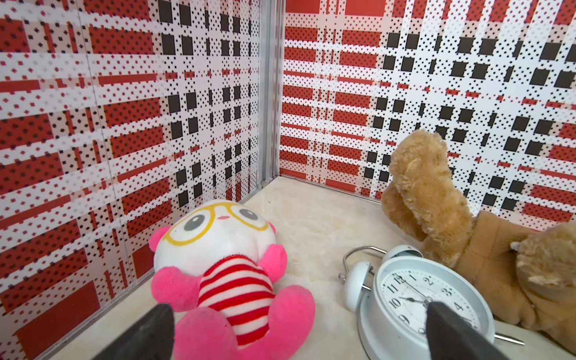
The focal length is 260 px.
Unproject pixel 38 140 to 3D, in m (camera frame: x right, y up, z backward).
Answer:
(-0.224, 0.033, -0.243)

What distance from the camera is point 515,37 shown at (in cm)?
37.1

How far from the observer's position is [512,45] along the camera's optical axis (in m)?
0.38

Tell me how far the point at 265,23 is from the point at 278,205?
0.33 m

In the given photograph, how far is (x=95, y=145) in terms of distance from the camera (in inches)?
11.36

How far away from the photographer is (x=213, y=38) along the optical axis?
40.5 cm

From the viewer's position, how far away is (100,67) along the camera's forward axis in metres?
0.28

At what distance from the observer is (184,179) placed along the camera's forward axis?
41.6cm

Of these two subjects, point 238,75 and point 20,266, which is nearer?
point 20,266

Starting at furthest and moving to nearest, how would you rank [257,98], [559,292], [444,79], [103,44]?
1. [257,98]
2. [444,79]
3. [103,44]
4. [559,292]

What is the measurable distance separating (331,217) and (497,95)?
329mm

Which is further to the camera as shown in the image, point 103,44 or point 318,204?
point 318,204

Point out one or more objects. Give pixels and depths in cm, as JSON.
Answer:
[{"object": "pink doll", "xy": [236, 289], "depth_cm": 22.2}, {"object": "brown teddy bear", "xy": [526, 272], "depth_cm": 21.6}, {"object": "white alarm clock", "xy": [397, 300], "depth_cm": 24.8}]

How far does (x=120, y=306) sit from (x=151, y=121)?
20.3 cm

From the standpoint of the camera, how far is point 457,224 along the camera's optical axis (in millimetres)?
273

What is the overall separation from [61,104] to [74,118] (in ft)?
0.05

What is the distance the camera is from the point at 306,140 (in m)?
0.58

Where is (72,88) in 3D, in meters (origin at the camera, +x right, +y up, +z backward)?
(-0.207, 0.083, -0.257)
